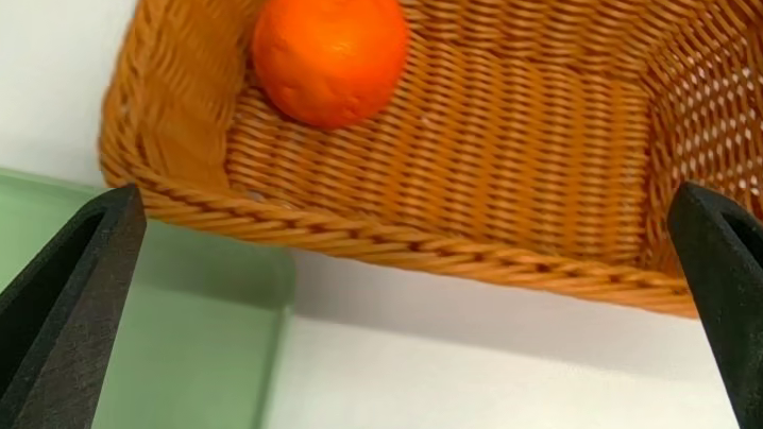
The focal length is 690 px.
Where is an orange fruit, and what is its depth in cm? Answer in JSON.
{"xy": [332, 30], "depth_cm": 30.1}
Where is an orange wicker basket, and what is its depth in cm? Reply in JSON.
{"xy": [606, 80], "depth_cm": 38.7}
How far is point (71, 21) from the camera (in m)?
0.388
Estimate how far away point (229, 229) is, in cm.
26.6
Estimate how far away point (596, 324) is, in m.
0.361
